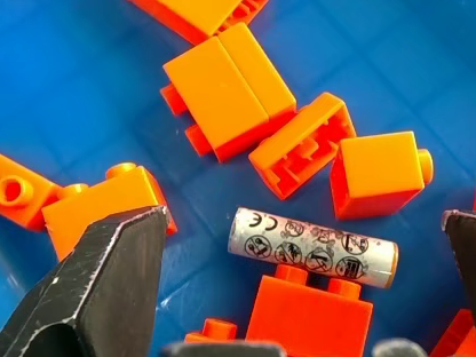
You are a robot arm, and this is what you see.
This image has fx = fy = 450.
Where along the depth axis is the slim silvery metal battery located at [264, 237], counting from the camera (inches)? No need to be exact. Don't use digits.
five inches

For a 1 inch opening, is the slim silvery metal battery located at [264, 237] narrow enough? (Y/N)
Y

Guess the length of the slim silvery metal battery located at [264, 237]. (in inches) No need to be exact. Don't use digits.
two inches

